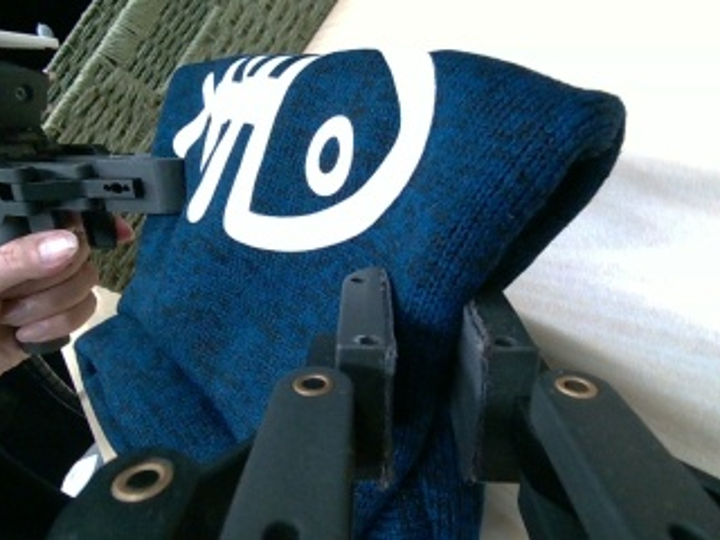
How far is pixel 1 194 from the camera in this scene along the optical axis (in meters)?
0.202

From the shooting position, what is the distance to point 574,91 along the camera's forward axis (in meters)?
0.087

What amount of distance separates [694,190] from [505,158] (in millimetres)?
114

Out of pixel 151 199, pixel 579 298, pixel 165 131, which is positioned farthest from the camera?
pixel 165 131

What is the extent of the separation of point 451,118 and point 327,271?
0.047m

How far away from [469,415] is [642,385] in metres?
0.094

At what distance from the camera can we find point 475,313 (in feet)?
0.280

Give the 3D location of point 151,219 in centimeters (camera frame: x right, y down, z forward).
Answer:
(-9.5, -2.3, 22.3)

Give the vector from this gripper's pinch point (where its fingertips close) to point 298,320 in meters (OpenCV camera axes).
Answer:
(-0.026, 0.004, 0.013)

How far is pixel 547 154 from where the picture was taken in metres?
0.083

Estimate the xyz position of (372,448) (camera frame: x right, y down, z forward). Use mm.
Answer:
(2, 28, 77)

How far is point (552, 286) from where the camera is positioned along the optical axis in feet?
0.586

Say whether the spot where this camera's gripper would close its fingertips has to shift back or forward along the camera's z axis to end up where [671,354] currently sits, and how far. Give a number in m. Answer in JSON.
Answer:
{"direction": "forward", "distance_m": 0.033}

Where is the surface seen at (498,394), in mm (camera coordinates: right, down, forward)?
(21, 19, 75)

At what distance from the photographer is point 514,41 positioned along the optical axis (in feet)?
0.818

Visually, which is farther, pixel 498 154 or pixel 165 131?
pixel 165 131

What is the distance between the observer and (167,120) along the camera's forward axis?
238 mm

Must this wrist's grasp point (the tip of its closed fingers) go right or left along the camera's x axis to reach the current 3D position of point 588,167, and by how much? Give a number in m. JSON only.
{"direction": "right", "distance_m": 0.033}

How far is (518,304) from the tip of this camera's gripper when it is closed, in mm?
88

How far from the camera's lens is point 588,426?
60mm

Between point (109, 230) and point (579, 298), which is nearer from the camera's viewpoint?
point (579, 298)

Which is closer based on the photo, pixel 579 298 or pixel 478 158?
pixel 478 158

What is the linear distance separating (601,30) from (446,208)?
0.181 metres

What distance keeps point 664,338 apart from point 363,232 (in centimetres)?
10.4

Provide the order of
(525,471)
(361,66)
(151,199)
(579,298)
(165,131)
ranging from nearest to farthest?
(525,471) → (361,66) → (579,298) → (151,199) → (165,131)

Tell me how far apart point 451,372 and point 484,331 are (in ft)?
0.062

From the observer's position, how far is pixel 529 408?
0.072 metres
